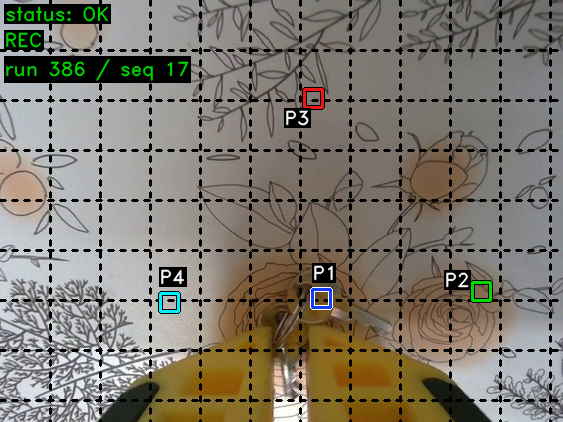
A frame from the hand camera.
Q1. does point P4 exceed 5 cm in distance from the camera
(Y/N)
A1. Y

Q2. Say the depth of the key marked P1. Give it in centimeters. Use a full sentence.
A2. From the lens, the key marked P1 is about 9.0 cm away.

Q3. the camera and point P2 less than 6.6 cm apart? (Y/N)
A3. N

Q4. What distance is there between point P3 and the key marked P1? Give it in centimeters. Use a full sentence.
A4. Point P3 and the key marked P1 are 5.0 cm apart.

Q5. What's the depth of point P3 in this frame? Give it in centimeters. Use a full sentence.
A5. The range from the camera to point P3 is 7.9 cm.

